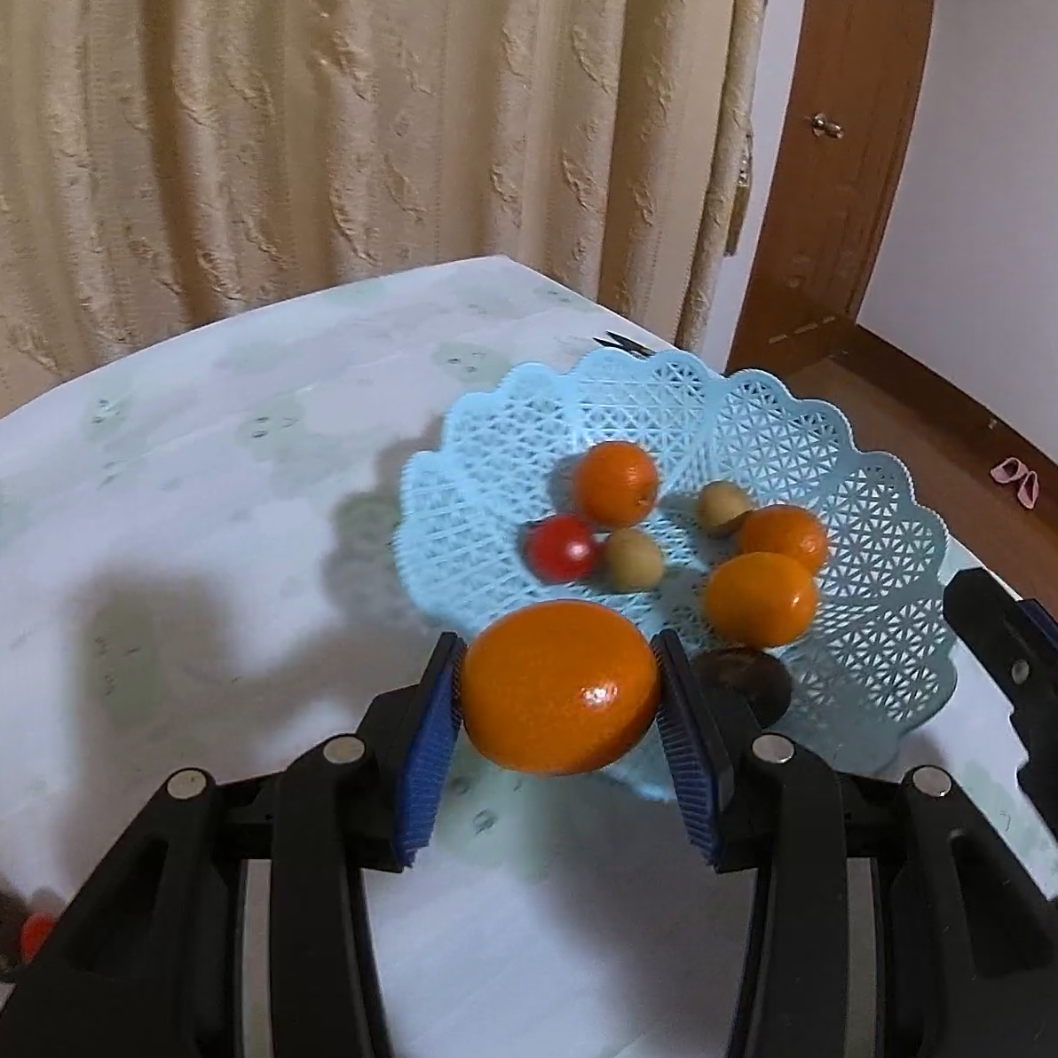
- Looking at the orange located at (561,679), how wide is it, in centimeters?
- I'd say 3.9 cm.
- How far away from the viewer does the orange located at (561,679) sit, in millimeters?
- I'd estimate 96 mm.
